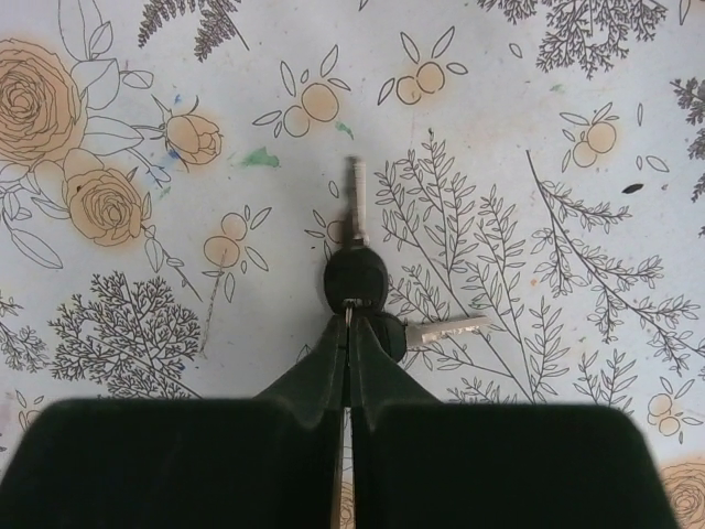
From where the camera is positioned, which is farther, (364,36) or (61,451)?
(364,36)

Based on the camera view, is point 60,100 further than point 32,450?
Yes

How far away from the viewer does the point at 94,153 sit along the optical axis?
14.5 centimetres

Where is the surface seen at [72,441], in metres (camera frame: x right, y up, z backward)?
(-0.021, -0.013, -0.032)

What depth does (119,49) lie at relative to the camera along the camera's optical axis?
0.138m

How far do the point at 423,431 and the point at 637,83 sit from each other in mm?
157

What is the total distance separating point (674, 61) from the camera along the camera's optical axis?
0.138 m

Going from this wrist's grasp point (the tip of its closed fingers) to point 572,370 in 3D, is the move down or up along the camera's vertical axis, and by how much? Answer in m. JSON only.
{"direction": "down", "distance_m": 0.019}

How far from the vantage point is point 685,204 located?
0.487ft

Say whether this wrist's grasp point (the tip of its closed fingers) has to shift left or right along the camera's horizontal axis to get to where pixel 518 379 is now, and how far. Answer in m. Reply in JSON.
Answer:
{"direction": "right", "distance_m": 0.064}

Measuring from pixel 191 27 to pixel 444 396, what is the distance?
155 millimetres

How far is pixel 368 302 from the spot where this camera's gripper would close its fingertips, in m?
0.010

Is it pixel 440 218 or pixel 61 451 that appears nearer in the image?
pixel 61 451

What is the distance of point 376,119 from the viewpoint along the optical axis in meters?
0.143

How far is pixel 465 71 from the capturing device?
0.457 feet

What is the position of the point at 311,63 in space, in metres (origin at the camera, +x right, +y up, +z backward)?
(-0.013, 0.066, -0.139)

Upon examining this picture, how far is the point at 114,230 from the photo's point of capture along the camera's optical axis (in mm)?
151

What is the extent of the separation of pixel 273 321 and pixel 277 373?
2.1 centimetres

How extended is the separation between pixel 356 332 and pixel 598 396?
0.348ft

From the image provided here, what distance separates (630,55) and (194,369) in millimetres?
185

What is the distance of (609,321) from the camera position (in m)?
0.158

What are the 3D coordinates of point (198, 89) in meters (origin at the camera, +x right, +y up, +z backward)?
(-0.050, 0.059, -0.140)

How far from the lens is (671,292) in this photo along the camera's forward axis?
0.155 meters

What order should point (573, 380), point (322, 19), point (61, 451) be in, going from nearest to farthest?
1. point (61, 451)
2. point (322, 19)
3. point (573, 380)

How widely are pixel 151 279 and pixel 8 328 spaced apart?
0.193 ft

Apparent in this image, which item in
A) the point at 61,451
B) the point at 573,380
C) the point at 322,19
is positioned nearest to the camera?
the point at 61,451

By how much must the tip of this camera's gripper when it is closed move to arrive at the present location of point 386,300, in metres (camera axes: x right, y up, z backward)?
(0.013, 0.008, -0.005)
